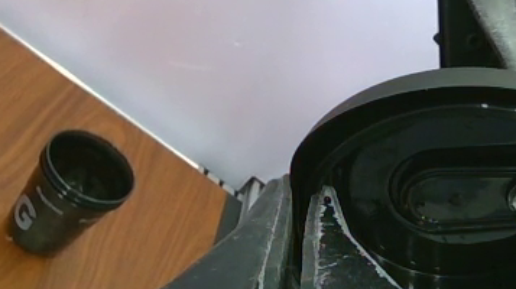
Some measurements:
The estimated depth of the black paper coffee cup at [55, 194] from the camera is 49 centimeters.
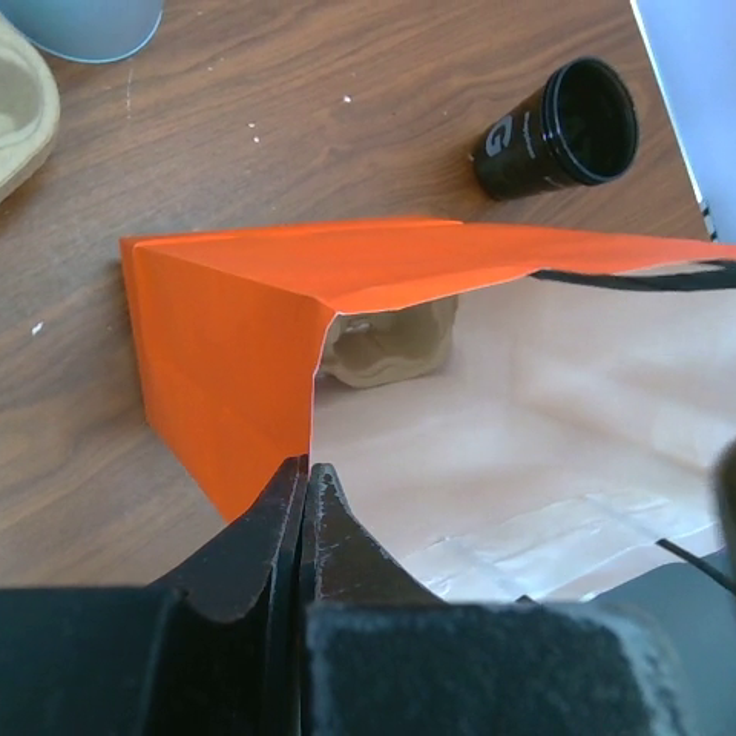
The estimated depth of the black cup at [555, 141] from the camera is 42 centimeters.
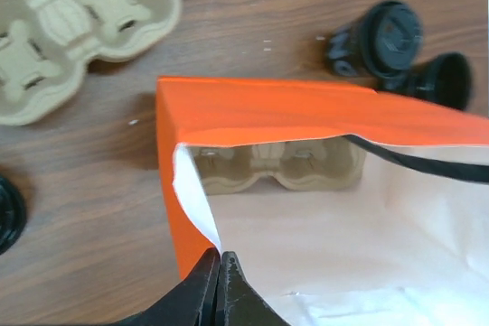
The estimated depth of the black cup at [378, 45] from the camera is 39 centimeters.
